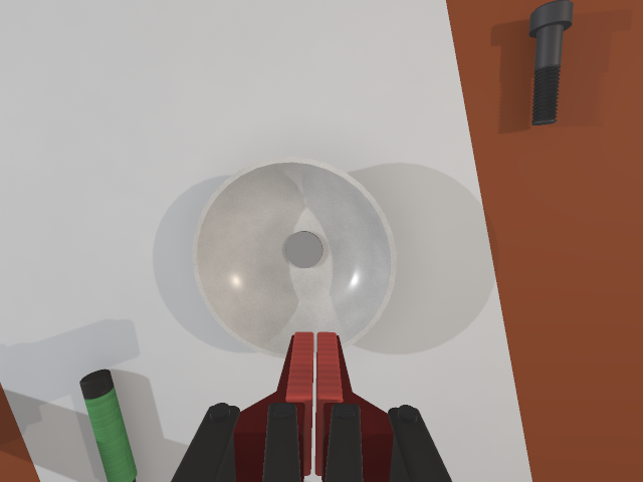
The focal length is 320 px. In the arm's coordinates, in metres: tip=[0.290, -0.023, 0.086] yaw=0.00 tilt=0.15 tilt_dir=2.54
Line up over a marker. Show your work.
Marker: pixel (109, 426)
Where the gripper would land: (334, 286)
Error right in the picture ≈ -0.162 m
Error up in the picture ≈ -0.111 m
Picture right, in the arm's axes = (cos(yaw), sin(yaw)) = (cos(0.00), sin(0.00)) = (1.000, 0.000)
Picture up, in the arm's axes = (-sin(yaw), cos(yaw)) = (0.000, 1.000)
Move = error right * picture right + error up * picture up = -0.162 * (1.000, 0.000) + (-0.111) * (0.000, 1.000) = (-0.162, -0.111) m
Target = tip + move = (0.290, -0.023) + (-0.162, -0.111) = (0.128, -0.134) m
Length of the move = sqrt((-0.162)^2 + (-0.111)^2) = 0.196 m
Lined up before the move (within 0.02 m)? 0.196 >= 0.02, so no
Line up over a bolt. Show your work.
Bolt: pixel (549, 56)
Where the gripper would land: (334, 286)
Error right in the picture ≈ 0.108 m
Error up in the picture ≈ 0.133 m
Picture right, in the arm's axes = (cos(yaw), sin(yaw)) = (cos(0.00), sin(0.00)) = (1.000, 0.000)
Picture up, in the arm's axes = (-sin(yaw), cos(yaw)) = (0.000, 1.000)
Move = error right * picture right + error up * picture up = 0.108 * (1.000, 0.000) + 0.133 * (0.000, 1.000) = (0.108, 0.133) m
Target = tip + move = (0.290, -0.023) + (0.108, 0.133) = (0.398, 0.110) m
Length of the move = sqrt(0.108^2 + 0.133^2) = 0.171 m
Lined up before the move (within 0.02 m)? 0.171 >= 0.02, so no
